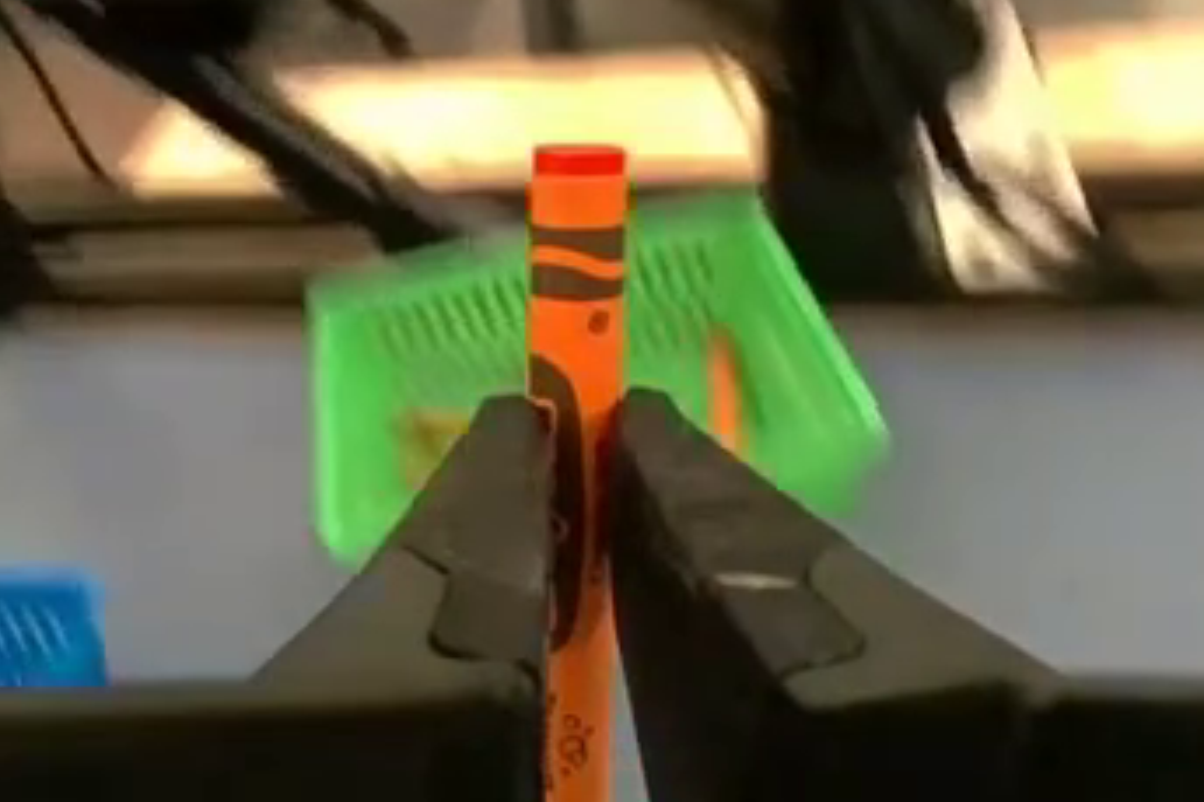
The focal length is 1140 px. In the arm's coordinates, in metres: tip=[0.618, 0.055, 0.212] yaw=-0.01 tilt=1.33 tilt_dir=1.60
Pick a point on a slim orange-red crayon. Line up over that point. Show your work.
Slim orange-red crayon: at (575, 334)
Where the gripper would land: (577, 470)
Offset right in the picture ≈ 0.002 m
Offset up in the picture ≈ -0.001 m
Picture right, in the arm's axes = (cos(yaw), sin(yaw)) = (cos(-0.01), sin(-0.01)) = (1.000, -0.010)
Picture up, in the arm's axes = (-sin(yaw), cos(yaw)) = (0.010, 1.000)
Move = offset right × picture right + offset up × picture up = 0.002 × (1.000, -0.010) + (-0.001) × (0.010, 1.000) = (0.002, -0.001) m
Goal = tip + move = (0.618, 0.055) + (0.002, -0.001) = (0.620, 0.054) m
Length of the move = √(0.002² + (-0.001)²) = 0.002 m
Lined up to begin with (within 0.02 m)? 0.002 < 0.02, so yes
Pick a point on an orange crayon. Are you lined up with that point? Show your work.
Orange crayon: at (575, 404)
Where the gripper would land: (577, 470)
Offset right in the picture ≈ 0.001 m
Offset up in the picture ≈ -0.005 m, ignoring height (the point only appears above the landing spot because of the viewpoint)
Picture right, in the arm's axes = (cos(yaw), sin(yaw)) = (cos(-0.01), sin(-0.01)) = (1.000, -0.010)
Picture up, in the arm's axes = (-sin(yaw), cos(yaw)) = (0.010, 1.000)
Move = offset right × picture right + offset up × picture up = 0.001 × (1.000, -0.010) + (-0.005) × (0.010, 1.000) = (0.001, -0.005) m
Goal = tip + move = (0.618, 0.055) + (0.001, -0.005) = (0.619, 0.050) m
Length of the move = √(0.001² + (-0.005)²) = 0.005 m
Lined up (within 0.02 m)? 0.005 < 0.02, so yes
